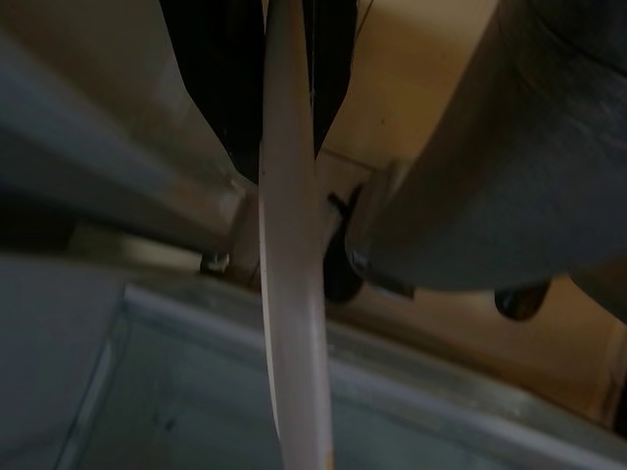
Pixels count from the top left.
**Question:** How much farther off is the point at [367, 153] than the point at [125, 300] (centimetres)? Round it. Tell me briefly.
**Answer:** 36 cm, approximately.

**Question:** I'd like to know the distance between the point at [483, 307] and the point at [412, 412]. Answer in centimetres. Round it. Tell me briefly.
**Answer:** Roughly 36 cm in a straight line.

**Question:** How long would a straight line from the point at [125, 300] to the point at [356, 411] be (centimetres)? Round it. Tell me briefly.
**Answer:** Looks like 20 cm.

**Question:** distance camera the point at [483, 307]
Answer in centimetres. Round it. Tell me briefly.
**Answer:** Approximately 62 cm.

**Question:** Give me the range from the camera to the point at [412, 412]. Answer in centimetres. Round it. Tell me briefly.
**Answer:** Close to 31 cm.

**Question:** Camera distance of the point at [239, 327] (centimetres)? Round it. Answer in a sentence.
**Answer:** I'd say 32 cm.

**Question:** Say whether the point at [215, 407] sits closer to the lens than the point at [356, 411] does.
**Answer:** No

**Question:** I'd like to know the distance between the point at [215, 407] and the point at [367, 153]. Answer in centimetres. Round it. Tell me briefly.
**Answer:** Just about 46 cm.

